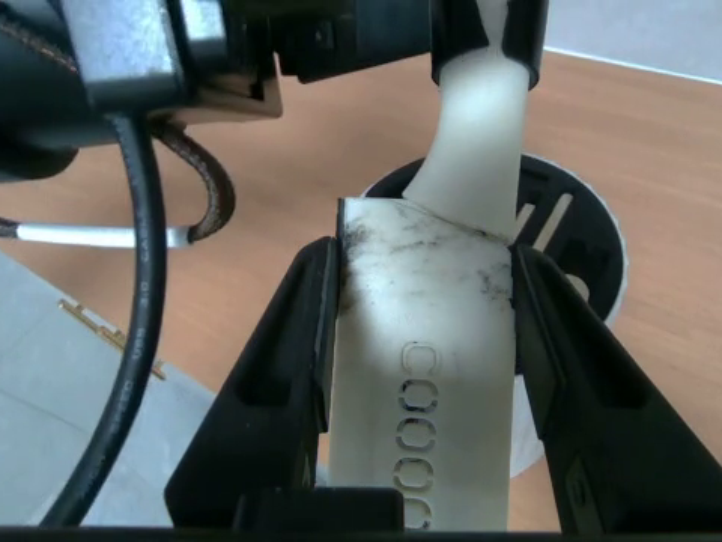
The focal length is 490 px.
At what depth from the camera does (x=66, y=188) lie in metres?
0.697

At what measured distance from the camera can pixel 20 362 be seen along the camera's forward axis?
1040 mm

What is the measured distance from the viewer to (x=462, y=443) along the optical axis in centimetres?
12.4

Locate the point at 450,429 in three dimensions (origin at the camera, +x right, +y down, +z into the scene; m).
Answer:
(0.023, 0.040, 0.124)

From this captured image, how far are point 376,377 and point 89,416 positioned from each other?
4.328 feet

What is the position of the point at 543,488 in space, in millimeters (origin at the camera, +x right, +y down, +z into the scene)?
(132, 157, 349)

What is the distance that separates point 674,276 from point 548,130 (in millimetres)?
248

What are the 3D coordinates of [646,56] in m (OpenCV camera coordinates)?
(0.342, -0.258, 0.572)

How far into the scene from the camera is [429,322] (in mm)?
127

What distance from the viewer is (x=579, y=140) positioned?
584 mm

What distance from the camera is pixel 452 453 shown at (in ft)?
0.406

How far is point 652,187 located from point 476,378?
1.633 ft

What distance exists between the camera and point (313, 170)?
2.083 feet

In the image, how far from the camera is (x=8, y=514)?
116.3cm

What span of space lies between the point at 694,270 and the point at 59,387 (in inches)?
48.18

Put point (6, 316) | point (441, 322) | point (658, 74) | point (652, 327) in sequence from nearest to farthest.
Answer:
point (441, 322) < point (652, 327) < point (658, 74) < point (6, 316)

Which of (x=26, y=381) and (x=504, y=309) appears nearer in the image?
(x=504, y=309)

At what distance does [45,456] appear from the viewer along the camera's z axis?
3.851 ft

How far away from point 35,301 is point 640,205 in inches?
42.31

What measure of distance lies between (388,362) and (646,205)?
48.5 cm

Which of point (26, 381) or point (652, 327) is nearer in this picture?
point (652, 327)

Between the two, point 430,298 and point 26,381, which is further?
point 26,381

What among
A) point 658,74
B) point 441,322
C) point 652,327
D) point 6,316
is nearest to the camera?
point 441,322
